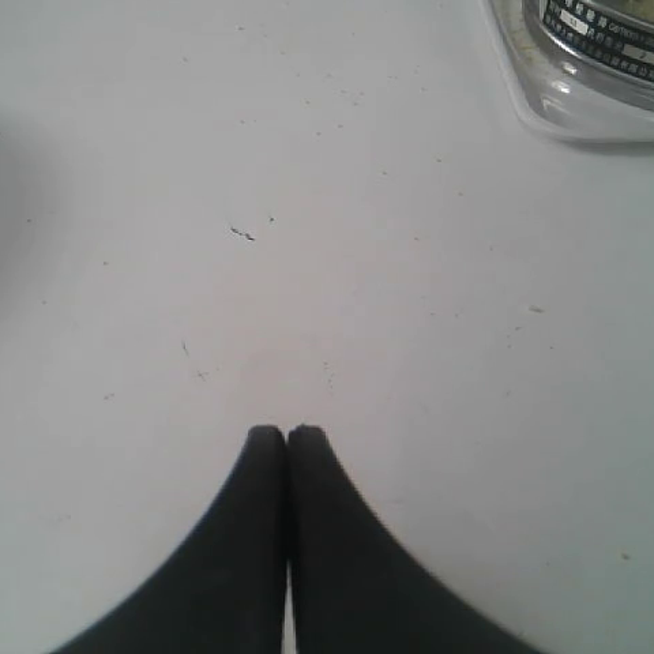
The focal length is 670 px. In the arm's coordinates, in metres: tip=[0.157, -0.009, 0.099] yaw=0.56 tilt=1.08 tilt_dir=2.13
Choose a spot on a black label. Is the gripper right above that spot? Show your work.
Black label: pixel (630, 51)
Going straight down, the gripper lands at: (278, 641)
Error right in the image: about 0.180 m
Error up in the image: about 0.268 m
Image right, in the arm's axes = (cos(yaw), sin(yaw)) = (cos(0.56), sin(0.56)) = (0.847, 0.531)
Image up, in the arm's axes = (-sin(yaw), cos(yaw)) = (-0.531, 0.847)
Move = error right * image right + error up * image up = 0.180 * (0.847, 0.531) + 0.268 * (-0.531, 0.847) = (0.010, 0.323) m
New position = tip + move = (0.157, -0.009) + (0.010, 0.323) = (0.167, 0.314) m
Length of the move = sqrt(0.010^2 + 0.323^2) = 0.323 m
Lined up (within 0.02 m)? 0.323 >= 0.02, so no
